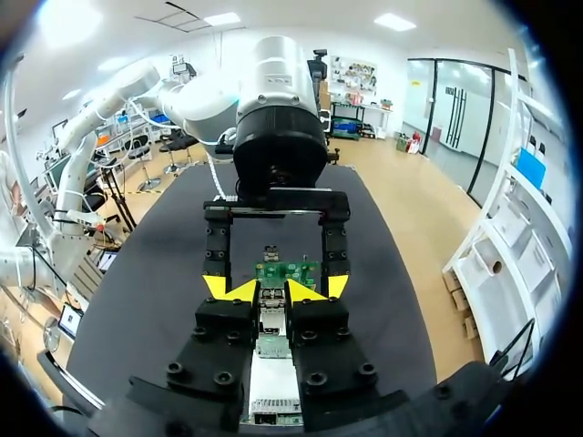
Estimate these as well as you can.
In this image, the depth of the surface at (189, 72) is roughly 2.97 meters.
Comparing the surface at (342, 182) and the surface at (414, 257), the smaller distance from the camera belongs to the surface at (342, 182).
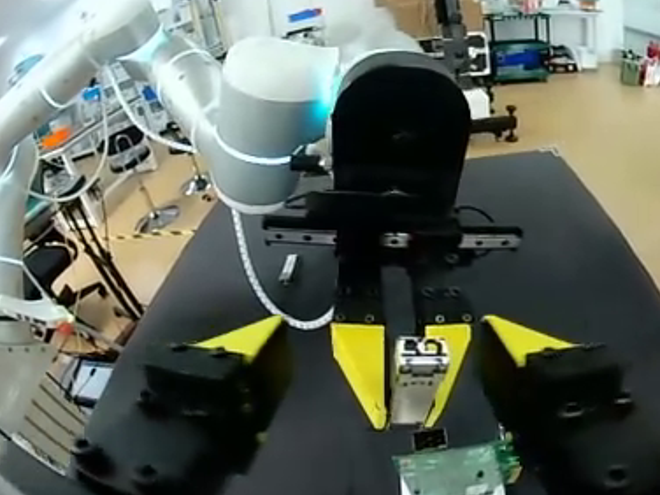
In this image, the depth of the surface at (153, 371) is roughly 0.08 meters.
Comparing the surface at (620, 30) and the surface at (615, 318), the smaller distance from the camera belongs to the surface at (615, 318).
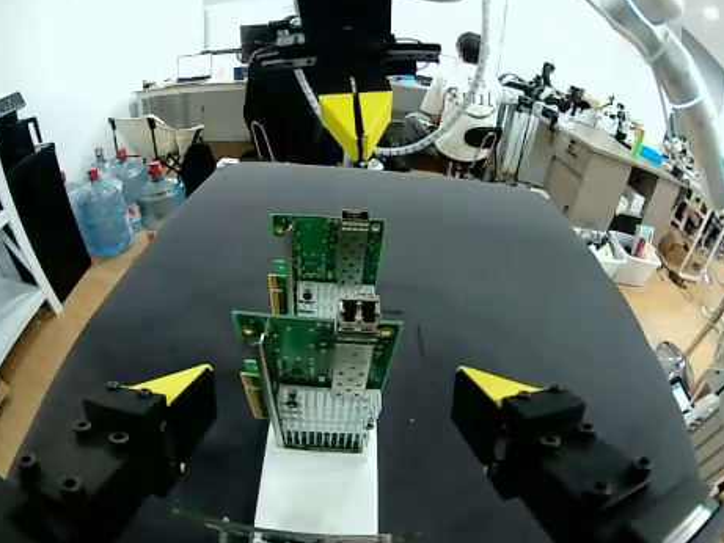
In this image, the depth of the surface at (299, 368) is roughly 0.14 meters.
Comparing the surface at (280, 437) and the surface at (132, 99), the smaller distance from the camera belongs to the surface at (280, 437).
